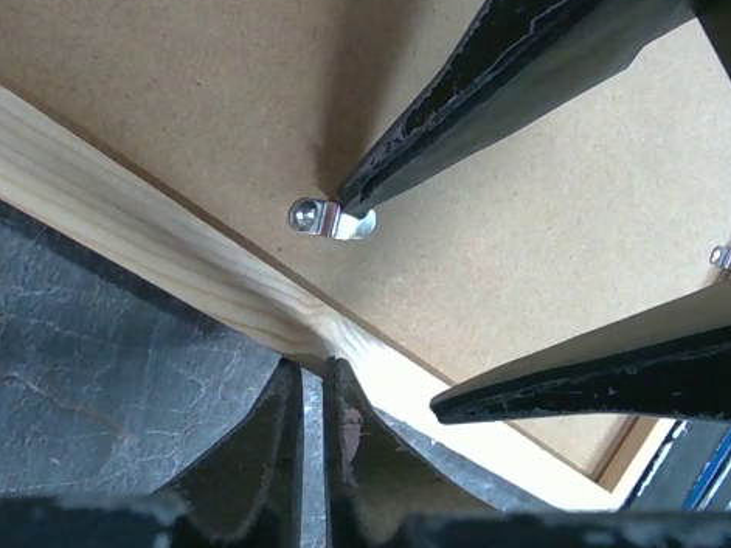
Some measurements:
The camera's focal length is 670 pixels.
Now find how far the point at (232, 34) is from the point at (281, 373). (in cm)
about 6.4 centimetres
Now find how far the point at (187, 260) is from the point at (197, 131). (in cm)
about 2.4 centimetres
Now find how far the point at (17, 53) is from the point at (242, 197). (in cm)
about 4.8 centimetres
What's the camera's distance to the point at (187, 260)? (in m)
about 0.117 metres
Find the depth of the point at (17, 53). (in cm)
about 9.9 centimetres
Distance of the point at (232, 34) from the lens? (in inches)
about 4.7 inches
